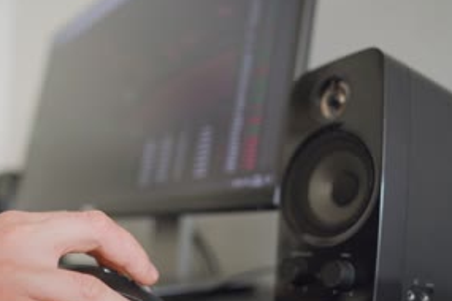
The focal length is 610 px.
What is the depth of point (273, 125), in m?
0.53
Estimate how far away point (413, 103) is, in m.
0.41
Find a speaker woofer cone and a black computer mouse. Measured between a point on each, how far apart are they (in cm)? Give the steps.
Speaker woofer cone: at (329, 187), depth: about 43.5 cm
Black computer mouse: at (116, 285), depth: about 37.6 cm
Difference across the image: about 15.9 cm
Depth difference = 43.5 - 37.6 = 5.9 cm
Distance = sqrt(difference across the image^2 + depth difference^2) = sqrt(15.9^2 + 5.9^2) = 17.0 cm
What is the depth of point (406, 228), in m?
0.40
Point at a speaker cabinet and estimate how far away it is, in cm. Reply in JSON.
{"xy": [384, 205], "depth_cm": 38.5}
